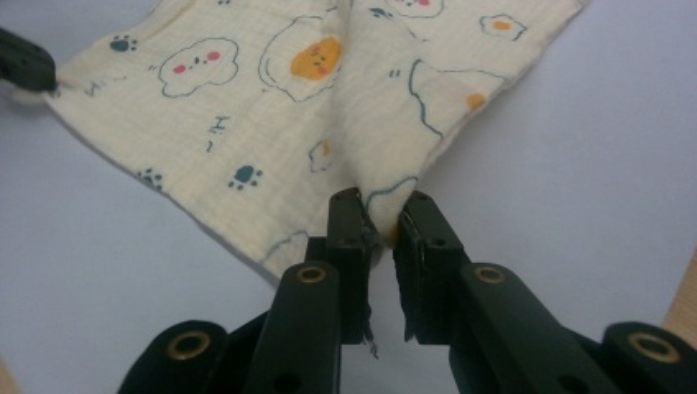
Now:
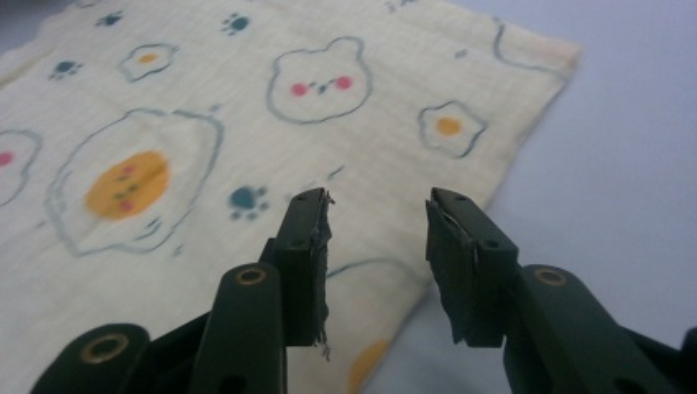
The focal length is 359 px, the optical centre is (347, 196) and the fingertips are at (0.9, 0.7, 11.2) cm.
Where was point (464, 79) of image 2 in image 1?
[510, 3]
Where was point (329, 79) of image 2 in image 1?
[413, 0]
